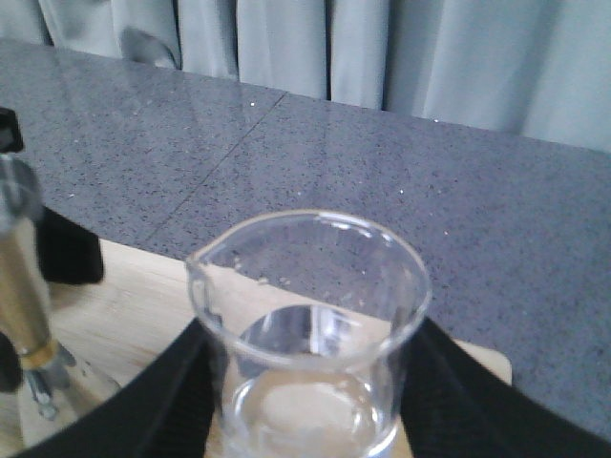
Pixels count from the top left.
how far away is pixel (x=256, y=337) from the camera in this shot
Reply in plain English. The depth is 125 millimeters.
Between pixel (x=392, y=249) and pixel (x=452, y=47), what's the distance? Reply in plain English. Straight line: 267 millimeters.
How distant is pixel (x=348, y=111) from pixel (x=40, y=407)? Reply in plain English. It's about 448 millimeters.
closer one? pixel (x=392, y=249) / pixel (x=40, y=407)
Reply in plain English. The closer one is pixel (x=40, y=407).
